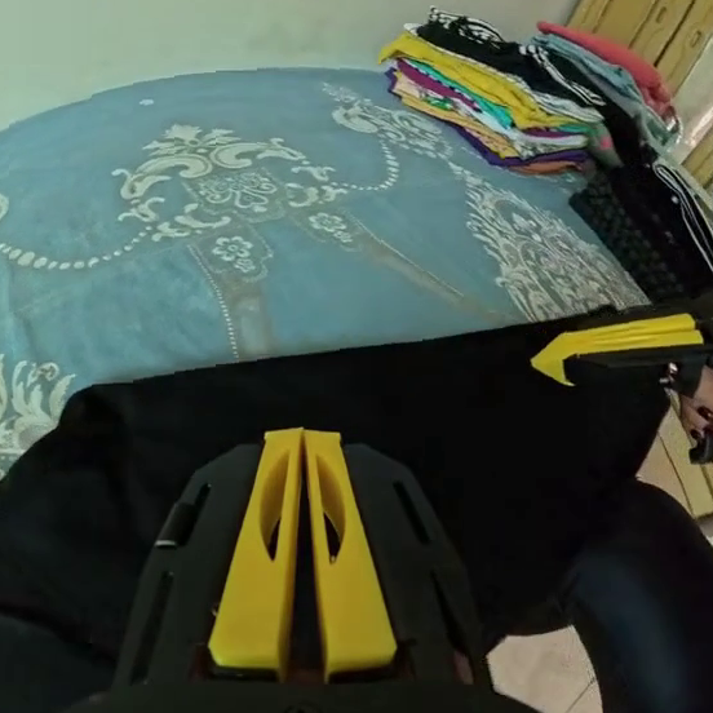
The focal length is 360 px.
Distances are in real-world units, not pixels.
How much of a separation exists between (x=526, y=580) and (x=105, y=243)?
0.640 metres

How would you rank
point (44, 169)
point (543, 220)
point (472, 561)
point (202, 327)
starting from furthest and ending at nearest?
point (543, 220), point (44, 169), point (202, 327), point (472, 561)

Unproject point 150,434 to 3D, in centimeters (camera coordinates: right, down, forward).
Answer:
(-17.9, 6.2, 27.9)

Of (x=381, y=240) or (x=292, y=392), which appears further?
(x=381, y=240)

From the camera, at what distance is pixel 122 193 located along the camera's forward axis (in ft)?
1.549

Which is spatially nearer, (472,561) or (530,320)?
(472,561)

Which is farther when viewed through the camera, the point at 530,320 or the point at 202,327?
the point at 530,320

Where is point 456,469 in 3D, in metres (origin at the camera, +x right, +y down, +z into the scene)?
(0.101, 0.106, 0.341)

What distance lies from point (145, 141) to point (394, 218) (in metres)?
0.479

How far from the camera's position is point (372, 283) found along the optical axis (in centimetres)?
47.7

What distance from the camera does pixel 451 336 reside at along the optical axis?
1.476 feet

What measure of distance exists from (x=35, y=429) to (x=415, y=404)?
385 mm

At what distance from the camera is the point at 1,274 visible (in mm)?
342

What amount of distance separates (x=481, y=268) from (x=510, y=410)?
261mm

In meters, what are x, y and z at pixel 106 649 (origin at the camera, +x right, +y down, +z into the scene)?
(-0.187, 0.212, 0.168)

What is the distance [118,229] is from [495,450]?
54.9cm

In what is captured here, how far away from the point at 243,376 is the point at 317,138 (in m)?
0.588

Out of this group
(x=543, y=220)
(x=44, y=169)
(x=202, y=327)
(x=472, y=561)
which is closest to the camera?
(x=472, y=561)

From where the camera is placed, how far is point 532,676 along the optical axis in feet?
2.800

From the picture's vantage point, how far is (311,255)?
47.8 centimetres

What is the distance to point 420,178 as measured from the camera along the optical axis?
695 millimetres

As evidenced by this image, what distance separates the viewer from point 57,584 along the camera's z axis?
17.8 centimetres

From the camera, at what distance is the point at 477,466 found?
349 millimetres
